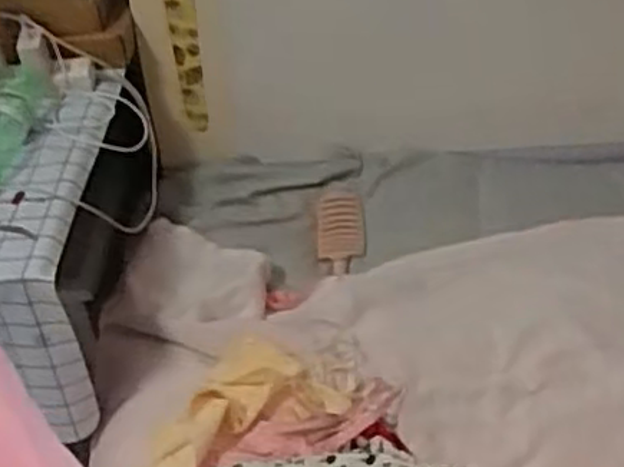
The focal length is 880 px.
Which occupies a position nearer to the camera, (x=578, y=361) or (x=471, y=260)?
(x=578, y=361)

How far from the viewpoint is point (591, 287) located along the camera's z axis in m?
1.140

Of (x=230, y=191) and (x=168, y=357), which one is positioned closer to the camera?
(x=168, y=357)

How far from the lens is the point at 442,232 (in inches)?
52.28

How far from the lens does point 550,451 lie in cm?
104.3

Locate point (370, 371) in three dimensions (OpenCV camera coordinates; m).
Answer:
(0.075, 0.173, 1.112)

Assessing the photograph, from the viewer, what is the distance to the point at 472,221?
132.5 cm

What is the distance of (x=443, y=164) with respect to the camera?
1375 mm

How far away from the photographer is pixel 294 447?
1049 millimetres

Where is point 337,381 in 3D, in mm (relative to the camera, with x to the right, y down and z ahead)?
(33, 183, 1099)

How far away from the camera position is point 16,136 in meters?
1.097

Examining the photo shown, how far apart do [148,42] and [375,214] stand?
41.4 centimetres

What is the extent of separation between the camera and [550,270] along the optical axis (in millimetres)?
1168

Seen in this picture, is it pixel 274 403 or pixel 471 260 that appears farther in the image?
pixel 471 260

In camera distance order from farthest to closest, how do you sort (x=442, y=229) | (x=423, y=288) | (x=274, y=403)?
1. (x=442, y=229)
2. (x=423, y=288)
3. (x=274, y=403)

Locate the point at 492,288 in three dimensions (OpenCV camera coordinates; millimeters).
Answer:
(239, 73, 1152)

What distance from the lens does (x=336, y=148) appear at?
1.442m

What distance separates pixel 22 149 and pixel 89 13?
25.6 centimetres

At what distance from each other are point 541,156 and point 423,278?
1.092 ft

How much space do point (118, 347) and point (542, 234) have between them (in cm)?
60.8

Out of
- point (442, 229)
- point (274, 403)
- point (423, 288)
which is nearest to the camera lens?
point (274, 403)

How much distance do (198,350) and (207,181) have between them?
319mm

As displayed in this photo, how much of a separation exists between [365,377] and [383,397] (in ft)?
0.146
